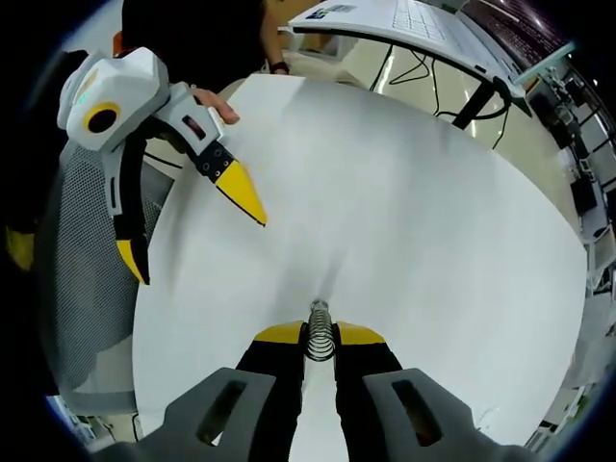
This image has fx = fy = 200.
(1) need distance the spring located at x=320, y=344 to the surface at x=372, y=180
Solution: Approx. 18.4 centimetres
(2) distance the surface at x=385, y=234 and the surface at x=419, y=171
Solution: Approx. 9.9 centimetres
(3) How much distance separates the camera from the spring located at x=320, y=344?
Solution: Approx. 9.7 centimetres
(4) Where along the depth axis is the surface at x=174, y=333, counting from the camera?
Solution: Approx. 18.2 centimetres
(5) What is the depth value of the surface at x=385, y=234?
Solution: Approx. 20.8 centimetres
(6) Estimate how far the surface at x=354, y=309 lies from the surface at x=453, y=238 in the physical scene.
Solution: Approx. 14.7 centimetres
(7) For the log: distance between the surface at x=174, y=333 and the surface at x=432, y=138?
Solution: Approx. 43.4 centimetres
(8) Work out how far the surface at x=372, y=180 is from the camera's viewpoint.
Solution: Approx. 22.2 centimetres
